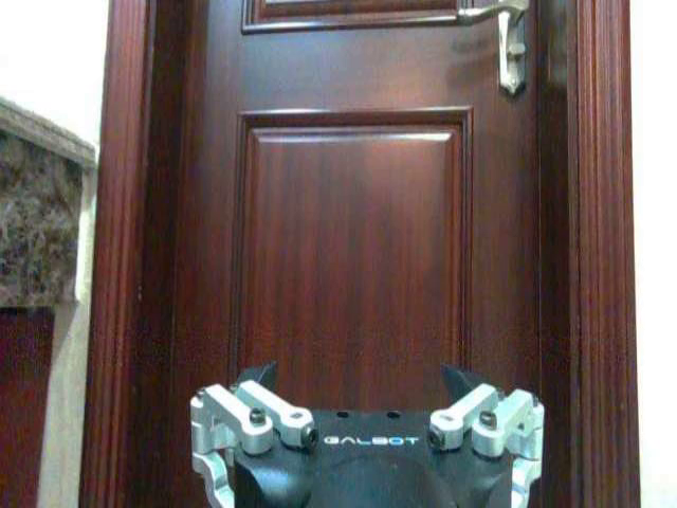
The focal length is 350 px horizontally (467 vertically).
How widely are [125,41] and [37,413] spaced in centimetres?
48.8

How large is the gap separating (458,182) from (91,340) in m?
0.659

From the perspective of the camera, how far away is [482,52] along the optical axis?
2.092 ft

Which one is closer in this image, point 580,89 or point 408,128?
point 580,89

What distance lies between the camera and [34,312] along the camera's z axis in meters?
0.556

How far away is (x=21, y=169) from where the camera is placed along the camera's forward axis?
481mm

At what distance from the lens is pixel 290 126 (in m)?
0.672

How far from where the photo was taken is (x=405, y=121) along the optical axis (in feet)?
2.122

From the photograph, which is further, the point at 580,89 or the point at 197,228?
the point at 197,228

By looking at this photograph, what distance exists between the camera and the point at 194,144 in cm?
68.8

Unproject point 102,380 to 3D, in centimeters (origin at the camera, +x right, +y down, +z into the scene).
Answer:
(-39.0, 14.9, 55.2)

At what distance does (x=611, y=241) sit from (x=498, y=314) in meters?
0.187

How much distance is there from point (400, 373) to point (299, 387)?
189 mm

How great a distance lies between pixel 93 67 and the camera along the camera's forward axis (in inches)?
23.74

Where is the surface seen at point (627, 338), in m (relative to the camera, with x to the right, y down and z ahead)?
(0.393, 0.084, 0.472)

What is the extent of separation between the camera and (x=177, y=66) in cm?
66.5

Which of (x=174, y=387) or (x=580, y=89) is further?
(x=174, y=387)

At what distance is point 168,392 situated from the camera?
2.129ft

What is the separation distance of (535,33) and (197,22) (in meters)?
0.659

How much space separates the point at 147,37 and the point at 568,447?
2.763ft

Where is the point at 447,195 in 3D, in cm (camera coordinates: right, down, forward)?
(19.3, -8.6, 63.2)
